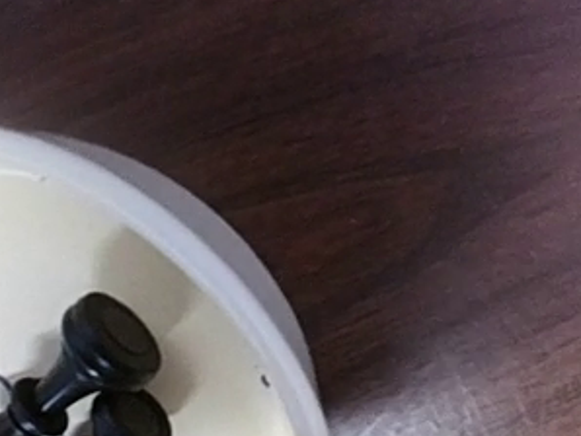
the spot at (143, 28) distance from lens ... 124 millimeters
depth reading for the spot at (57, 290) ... 116 millimeters
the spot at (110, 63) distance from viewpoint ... 125 millimeters
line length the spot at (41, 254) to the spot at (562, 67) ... 109 millimeters
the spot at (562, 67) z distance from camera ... 128 millimeters
